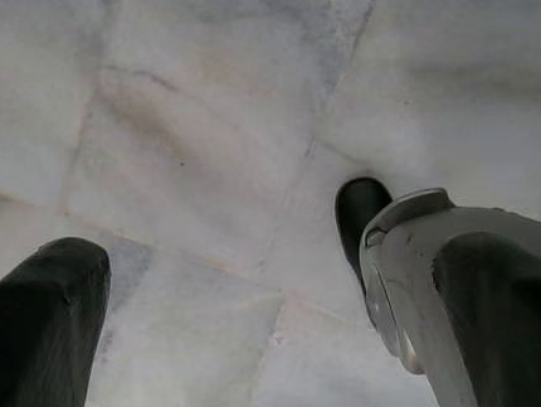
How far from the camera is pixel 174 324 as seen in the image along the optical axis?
0.66 metres

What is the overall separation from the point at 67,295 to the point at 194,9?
0.58m

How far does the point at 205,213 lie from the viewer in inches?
25.01

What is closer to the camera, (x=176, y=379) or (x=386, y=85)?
(x=386, y=85)

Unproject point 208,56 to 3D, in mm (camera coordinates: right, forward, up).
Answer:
(-73, 608, 173)

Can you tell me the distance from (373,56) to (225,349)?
0.40 meters

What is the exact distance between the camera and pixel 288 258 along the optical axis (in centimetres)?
63.4

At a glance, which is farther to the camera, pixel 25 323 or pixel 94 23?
pixel 94 23

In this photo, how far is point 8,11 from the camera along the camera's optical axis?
2.035 ft

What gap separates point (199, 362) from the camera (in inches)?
26.13

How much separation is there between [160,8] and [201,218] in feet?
0.83

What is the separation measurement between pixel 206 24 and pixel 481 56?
310 mm

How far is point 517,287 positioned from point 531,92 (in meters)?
0.58

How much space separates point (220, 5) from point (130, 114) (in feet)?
0.55

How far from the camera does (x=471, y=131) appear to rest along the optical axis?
59.9cm

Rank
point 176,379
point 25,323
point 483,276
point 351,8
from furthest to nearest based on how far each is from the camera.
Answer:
point 176,379, point 351,8, point 483,276, point 25,323

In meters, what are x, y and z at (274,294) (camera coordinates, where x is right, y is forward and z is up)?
(0.006, 0.642, -0.114)

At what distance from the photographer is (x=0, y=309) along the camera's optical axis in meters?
0.07

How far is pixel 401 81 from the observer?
0.59 m

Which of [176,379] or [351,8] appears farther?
[176,379]

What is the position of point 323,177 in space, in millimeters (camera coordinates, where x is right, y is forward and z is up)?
(63, 617, 31)

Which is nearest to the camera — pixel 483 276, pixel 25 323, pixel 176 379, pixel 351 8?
pixel 25 323

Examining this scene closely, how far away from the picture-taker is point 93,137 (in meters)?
0.64
